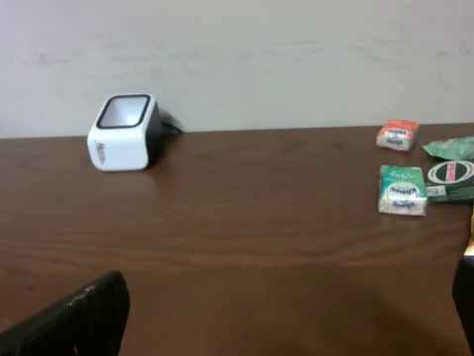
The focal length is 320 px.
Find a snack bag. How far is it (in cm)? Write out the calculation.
Pixel: (398, 133)
Endpoints: (380, 131), (415, 137)
Apparent span = √((415 − 380)² + (137 − 131)²) = 36 px
Real span ≈ 5.5 cm
Distance = focal length × real span / apparent span = 320 × 5.5 / 36 = 48.9 cm
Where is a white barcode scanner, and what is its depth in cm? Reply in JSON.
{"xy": [125, 132], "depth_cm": 46.9}
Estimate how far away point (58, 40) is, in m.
0.54
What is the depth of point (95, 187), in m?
0.46
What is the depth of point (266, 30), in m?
0.53
